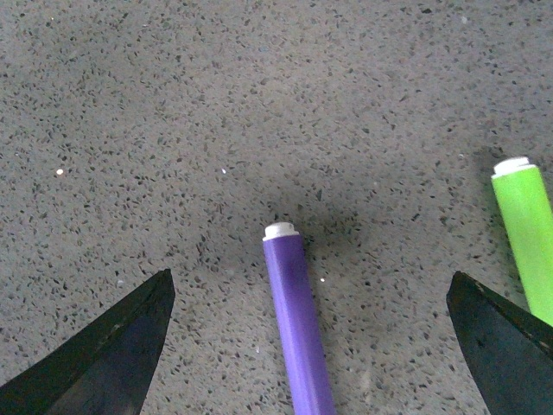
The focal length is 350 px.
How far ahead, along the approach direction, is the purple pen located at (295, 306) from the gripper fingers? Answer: 2.0 cm
